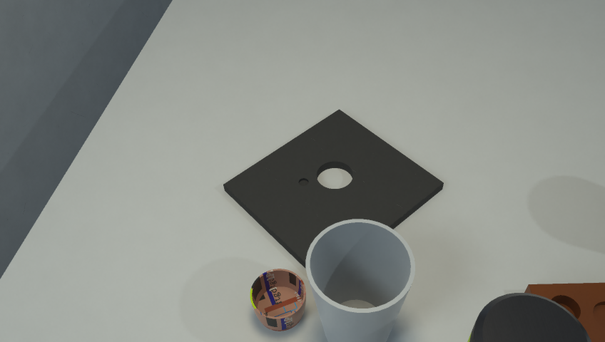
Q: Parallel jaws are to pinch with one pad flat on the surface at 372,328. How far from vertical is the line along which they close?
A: Around 83 deg.
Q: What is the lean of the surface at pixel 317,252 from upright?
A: Around 7 deg.
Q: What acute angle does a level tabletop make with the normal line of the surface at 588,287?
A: Around 90 deg.
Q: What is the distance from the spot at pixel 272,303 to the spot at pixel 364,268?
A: Around 0.087 m.
